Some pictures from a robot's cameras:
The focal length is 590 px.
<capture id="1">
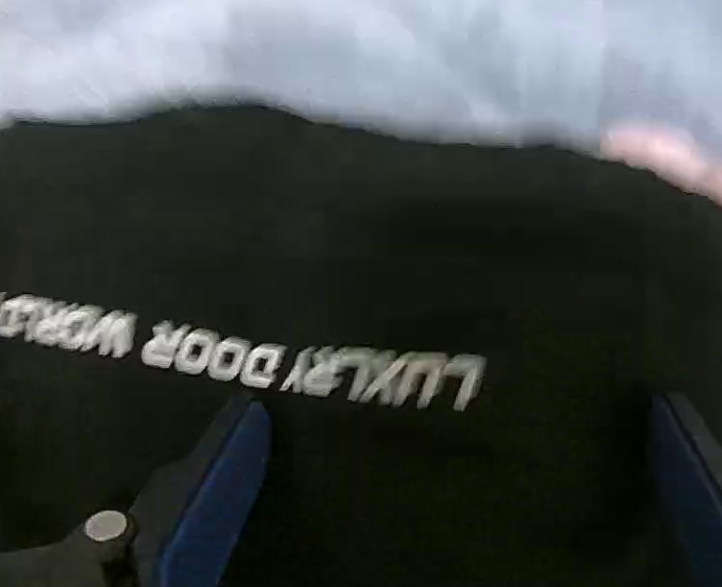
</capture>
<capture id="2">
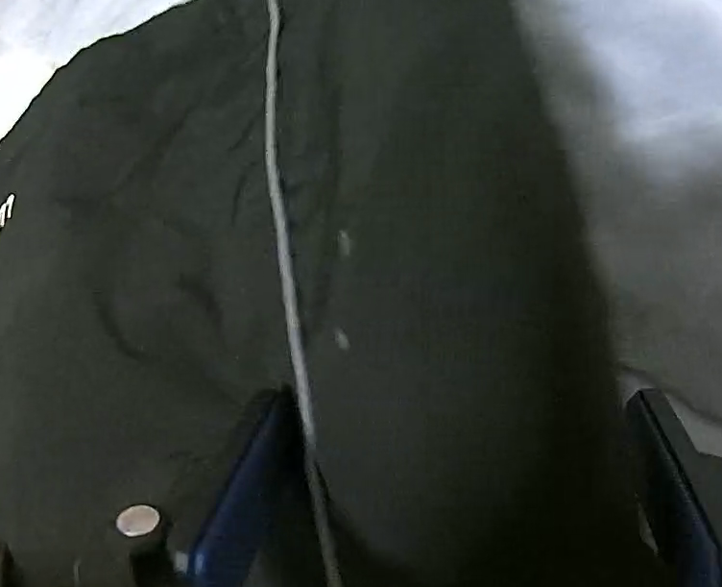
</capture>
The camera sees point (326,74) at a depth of 13.5 centimetres.
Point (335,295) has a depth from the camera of 11.6 centimetres.
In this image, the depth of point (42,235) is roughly 17.6 centimetres.
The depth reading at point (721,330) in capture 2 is 13.6 centimetres.
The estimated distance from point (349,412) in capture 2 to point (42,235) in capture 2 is 13.1 centimetres.
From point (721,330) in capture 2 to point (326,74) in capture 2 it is 12.2 centimetres.
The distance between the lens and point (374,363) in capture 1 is 12.5 centimetres.
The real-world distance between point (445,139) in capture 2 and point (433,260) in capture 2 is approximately 2.5 centimetres.
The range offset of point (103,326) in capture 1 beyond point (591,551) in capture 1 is 2.9 centimetres.
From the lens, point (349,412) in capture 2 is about 10.8 centimetres away.
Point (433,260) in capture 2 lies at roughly 10.6 centimetres from the camera.
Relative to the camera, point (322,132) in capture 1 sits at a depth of 16.1 centimetres.
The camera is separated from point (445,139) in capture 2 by 11.2 centimetres.
